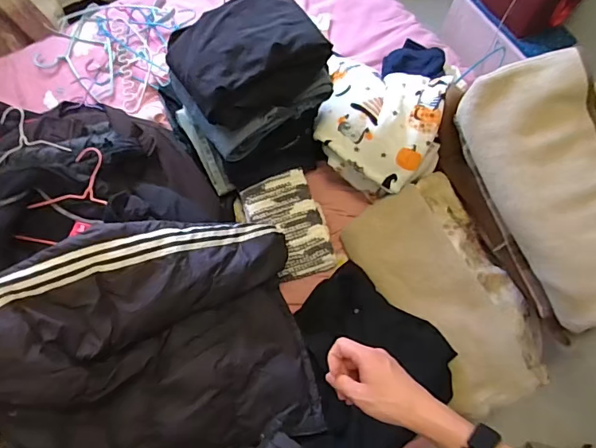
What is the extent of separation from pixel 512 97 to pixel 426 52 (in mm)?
494

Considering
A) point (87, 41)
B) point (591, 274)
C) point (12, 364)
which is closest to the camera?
point (12, 364)

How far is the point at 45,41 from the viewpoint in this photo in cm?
134.8

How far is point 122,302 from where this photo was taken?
0.76 m

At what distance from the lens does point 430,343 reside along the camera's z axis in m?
0.94

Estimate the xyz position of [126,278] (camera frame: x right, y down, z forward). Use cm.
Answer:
(-29.4, 9.4, 77.0)

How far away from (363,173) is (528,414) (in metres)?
0.99

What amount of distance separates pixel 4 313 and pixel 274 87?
60.8 cm

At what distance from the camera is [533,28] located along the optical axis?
65.67 inches

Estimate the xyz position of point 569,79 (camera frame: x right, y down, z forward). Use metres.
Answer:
(0.518, -0.276, 0.876)

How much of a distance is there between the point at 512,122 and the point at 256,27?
1.754ft

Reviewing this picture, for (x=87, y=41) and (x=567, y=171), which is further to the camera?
(x=87, y=41)

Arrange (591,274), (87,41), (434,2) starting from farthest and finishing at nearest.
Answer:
1. (434,2)
2. (87,41)
3. (591,274)

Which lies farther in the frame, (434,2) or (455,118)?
(434,2)

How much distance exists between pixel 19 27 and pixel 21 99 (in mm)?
446

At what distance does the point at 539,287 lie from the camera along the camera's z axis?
3.060 ft

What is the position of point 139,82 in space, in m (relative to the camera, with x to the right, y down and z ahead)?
(-0.448, -0.400, 1.278)

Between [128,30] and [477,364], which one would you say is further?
[128,30]

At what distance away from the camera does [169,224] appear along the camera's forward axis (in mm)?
845

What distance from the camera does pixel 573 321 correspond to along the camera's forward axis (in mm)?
884

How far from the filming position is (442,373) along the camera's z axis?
932mm

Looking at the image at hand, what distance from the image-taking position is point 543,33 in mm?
1699

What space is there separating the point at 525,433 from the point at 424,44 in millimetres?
1241
